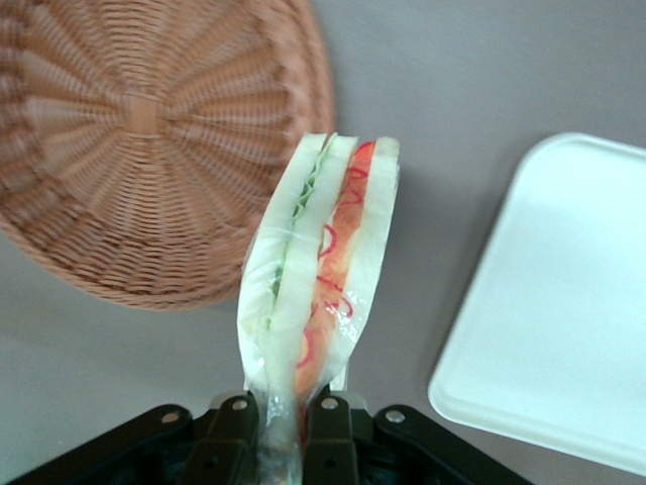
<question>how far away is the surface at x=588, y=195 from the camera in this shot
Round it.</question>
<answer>approximately 29 cm</answer>
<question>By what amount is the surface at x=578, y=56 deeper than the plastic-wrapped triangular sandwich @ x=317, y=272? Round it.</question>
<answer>approximately 13 cm</answer>
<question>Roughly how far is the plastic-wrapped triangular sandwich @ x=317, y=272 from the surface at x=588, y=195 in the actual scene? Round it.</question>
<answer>approximately 26 cm</answer>
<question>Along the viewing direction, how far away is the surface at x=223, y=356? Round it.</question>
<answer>approximately 39 cm</answer>
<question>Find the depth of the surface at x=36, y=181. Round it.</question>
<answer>approximately 32 cm</answer>
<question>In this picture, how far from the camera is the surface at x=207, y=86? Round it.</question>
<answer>approximately 28 cm</answer>
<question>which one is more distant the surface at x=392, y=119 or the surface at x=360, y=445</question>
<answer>the surface at x=392, y=119</answer>
